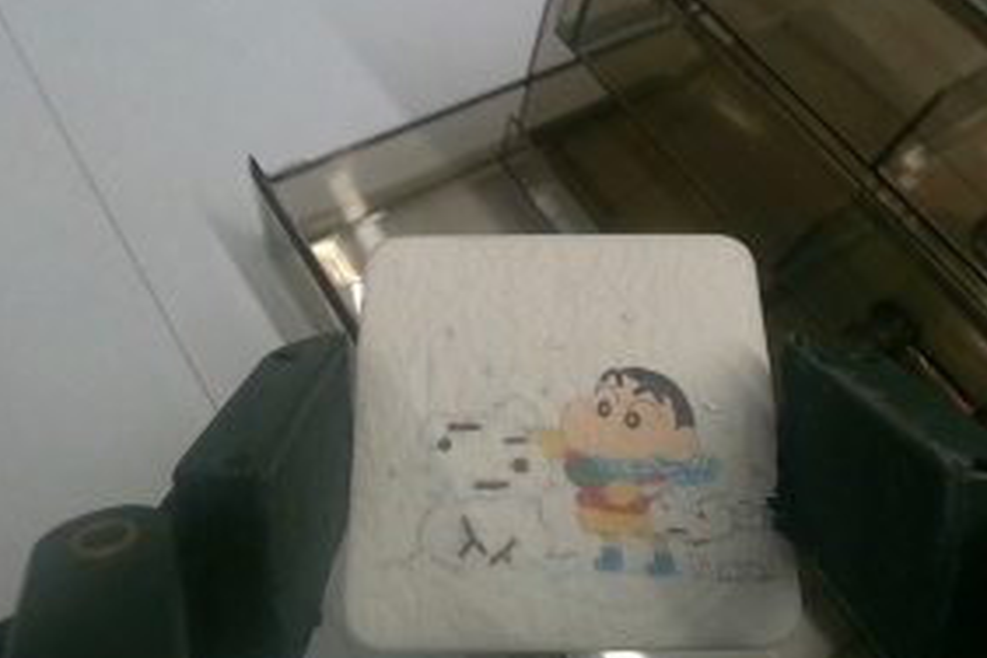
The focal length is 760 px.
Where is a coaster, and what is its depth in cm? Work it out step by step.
Location: (565, 460)
Edge pixels: (355, 442), (775, 442)
Size in the image = 775 - 355 = 420 px
Physical size ≈ 4.9 cm
Depth = focal length × physical size / size in the image = 760 × 4.9 / 420 = 8.9 cm
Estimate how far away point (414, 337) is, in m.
0.09
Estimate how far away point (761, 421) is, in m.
0.09
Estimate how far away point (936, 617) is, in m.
0.07
